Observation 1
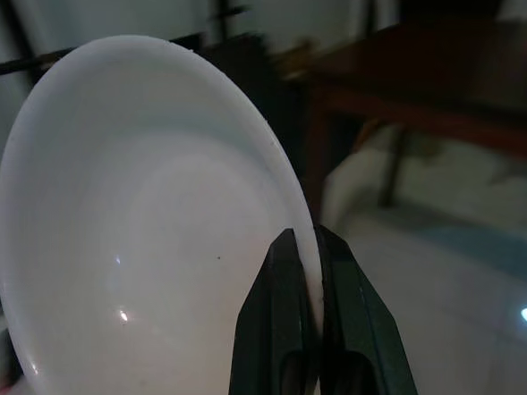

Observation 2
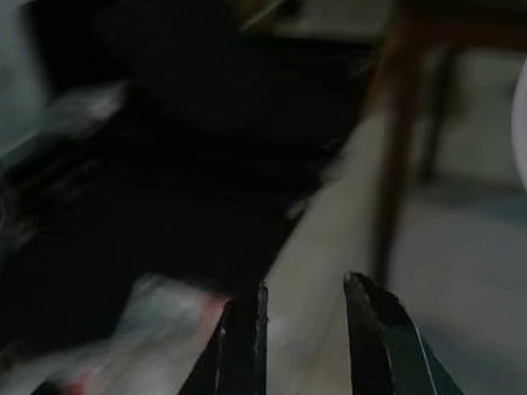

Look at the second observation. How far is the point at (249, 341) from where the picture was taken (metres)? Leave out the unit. 0.083
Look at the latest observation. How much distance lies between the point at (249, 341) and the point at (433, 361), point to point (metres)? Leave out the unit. 0.028
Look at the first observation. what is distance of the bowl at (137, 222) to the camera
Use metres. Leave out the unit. 0.146
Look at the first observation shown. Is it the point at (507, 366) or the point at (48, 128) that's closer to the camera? point at (48, 128)
